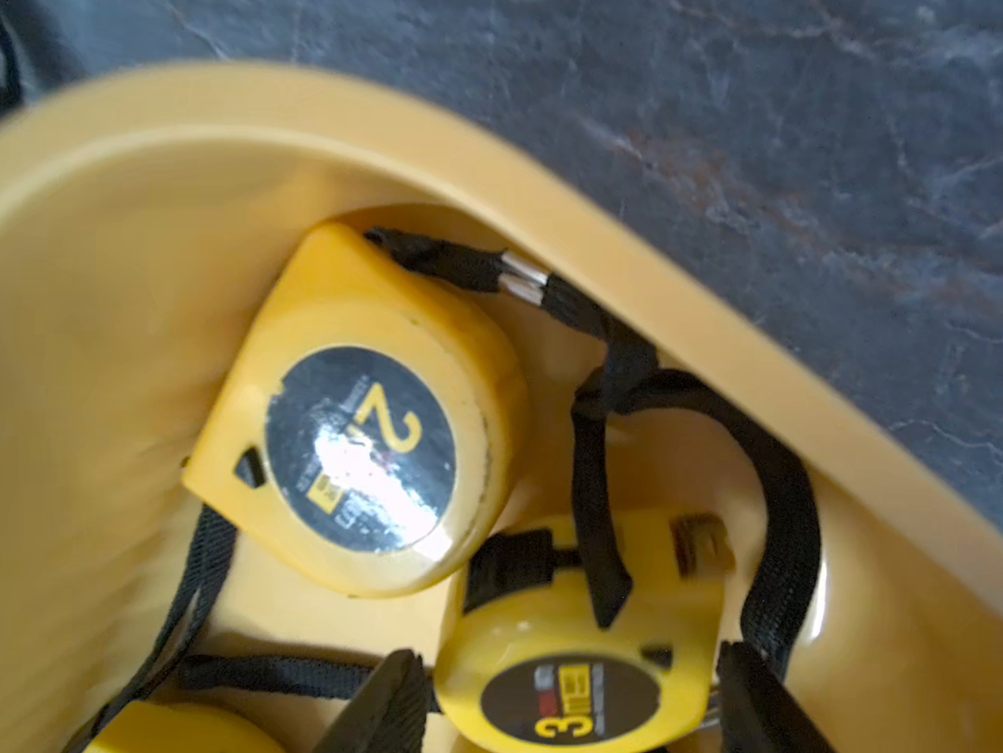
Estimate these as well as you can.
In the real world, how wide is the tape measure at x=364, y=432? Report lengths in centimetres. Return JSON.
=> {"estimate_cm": 5.1}
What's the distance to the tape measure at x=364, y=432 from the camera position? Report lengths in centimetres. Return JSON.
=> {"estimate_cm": 9.1}
